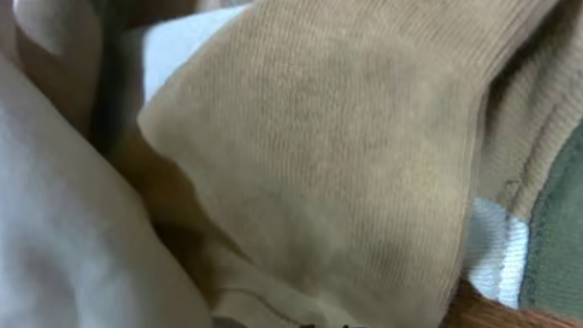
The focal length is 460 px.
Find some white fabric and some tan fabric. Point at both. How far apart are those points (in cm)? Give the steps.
White fabric: pixel (54, 307), depth ~ 9.9 cm
Tan fabric: pixel (312, 121), depth ~ 7.9 cm
Offset in the image plane ~ 6.8 cm
Depth offset = 9.9 - 7.9 = 2.0 cm
Straight-line distance = sqrt(offset in the image plane**2 + depth offset**2) = sqrt(6.8**2 + 2.0**2) = 7.1 cm
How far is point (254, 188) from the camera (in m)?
0.09
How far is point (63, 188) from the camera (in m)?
0.09
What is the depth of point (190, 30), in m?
0.10
